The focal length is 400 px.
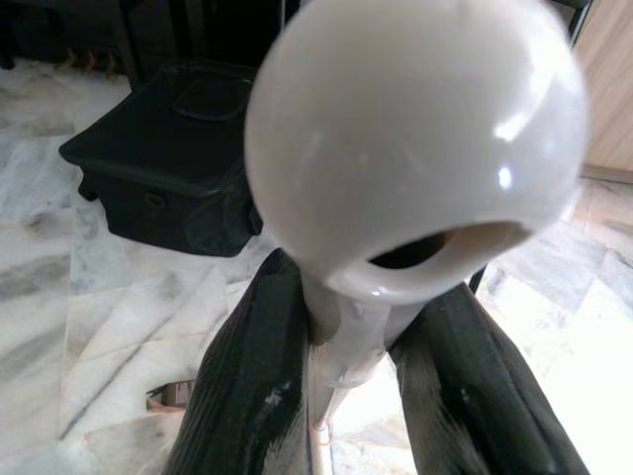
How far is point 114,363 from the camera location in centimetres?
80.8

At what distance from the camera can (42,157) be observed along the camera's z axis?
45.37 inches

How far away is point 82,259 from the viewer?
0.95m

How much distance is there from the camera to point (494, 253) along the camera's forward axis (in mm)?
64

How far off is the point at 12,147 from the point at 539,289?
1.53 metres

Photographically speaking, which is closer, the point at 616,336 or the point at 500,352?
the point at 500,352

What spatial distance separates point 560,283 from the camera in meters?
1.06

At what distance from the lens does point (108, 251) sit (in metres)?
0.97

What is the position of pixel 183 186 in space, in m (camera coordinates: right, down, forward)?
(-0.277, -0.100, 0.807)

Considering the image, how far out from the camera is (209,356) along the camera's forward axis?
0.06 metres

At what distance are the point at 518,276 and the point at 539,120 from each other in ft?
3.67

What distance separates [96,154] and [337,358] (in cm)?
90.5

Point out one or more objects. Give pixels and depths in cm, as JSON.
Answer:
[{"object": "white knob", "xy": [416, 139], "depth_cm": 5.7}]

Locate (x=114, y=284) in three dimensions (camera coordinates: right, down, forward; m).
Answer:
(-0.474, 0.111, 0.915)

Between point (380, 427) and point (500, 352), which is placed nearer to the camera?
point (500, 352)

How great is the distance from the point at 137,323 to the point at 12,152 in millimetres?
718

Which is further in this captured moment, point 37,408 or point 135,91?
point 135,91

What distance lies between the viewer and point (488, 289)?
1.02 metres
